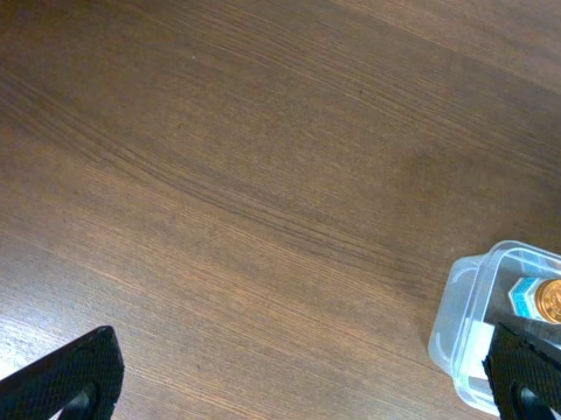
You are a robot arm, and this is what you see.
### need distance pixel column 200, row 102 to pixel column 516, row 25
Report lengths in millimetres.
The actual distance between pixel column 200, row 102 and pixel column 516, row 25 is close to 375 mm.

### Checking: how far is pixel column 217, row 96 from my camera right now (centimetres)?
In camera coordinates, pixel column 217, row 96 has a depth of 41.9 cm.

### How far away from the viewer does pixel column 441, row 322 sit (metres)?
From the viewpoint of this photo, pixel column 441, row 322 is 0.369 m away.

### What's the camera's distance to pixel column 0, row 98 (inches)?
The distance between the lens and pixel column 0, row 98 is 16.7 in.

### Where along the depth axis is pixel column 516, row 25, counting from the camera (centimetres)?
Pixel column 516, row 25 appears at a camera distance of 42.1 cm.

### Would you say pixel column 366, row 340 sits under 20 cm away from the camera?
No

